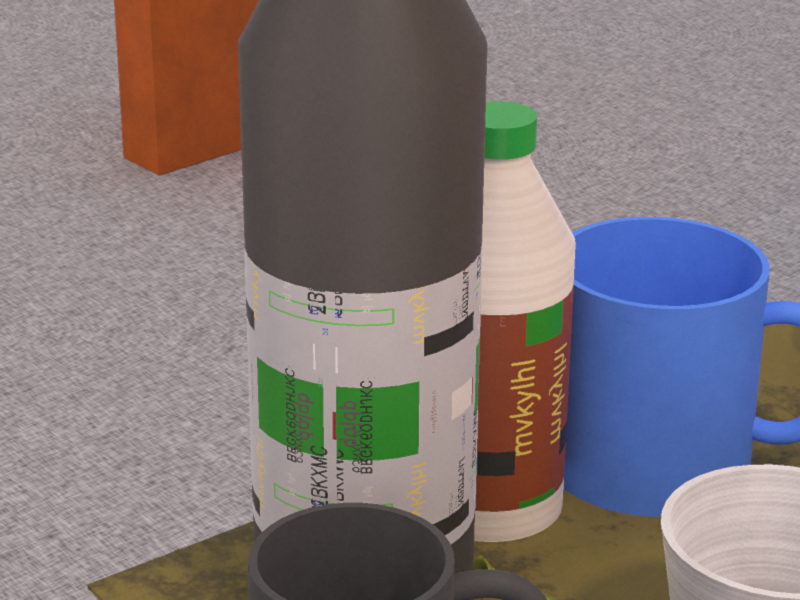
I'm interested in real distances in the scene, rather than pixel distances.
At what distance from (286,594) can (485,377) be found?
13.4 cm

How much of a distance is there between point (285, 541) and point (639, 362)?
0.622 feet

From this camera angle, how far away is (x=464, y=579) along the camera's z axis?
2.290ft

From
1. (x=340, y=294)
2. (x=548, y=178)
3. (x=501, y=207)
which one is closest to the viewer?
(x=340, y=294)

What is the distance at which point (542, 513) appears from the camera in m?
0.85

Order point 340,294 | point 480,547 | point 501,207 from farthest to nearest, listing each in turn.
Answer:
point 480,547
point 501,207
point 340,294

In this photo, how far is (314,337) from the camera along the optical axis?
28.11 inches

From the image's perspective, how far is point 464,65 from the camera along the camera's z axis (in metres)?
0.68

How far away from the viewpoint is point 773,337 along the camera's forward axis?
3.311ft

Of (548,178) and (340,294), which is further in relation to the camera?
(548,178)

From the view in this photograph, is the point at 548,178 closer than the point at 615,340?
No

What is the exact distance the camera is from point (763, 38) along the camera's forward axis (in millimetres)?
4006

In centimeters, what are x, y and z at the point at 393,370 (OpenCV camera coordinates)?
(-0.2, 2.5, 71.8)

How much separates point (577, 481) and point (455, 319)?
0.564 feet

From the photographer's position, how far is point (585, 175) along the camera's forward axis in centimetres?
337.5

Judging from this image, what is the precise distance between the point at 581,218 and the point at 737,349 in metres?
2.39

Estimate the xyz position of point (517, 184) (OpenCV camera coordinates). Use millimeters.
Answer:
(46, -45, 789)

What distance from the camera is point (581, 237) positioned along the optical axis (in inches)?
34.77

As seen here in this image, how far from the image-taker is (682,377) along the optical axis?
0.83m

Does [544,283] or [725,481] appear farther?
[544,283]

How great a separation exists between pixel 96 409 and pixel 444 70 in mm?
2036

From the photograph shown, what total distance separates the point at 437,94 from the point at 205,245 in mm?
2460

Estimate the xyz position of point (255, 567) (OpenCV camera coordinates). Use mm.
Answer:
(-50, 92, 687)
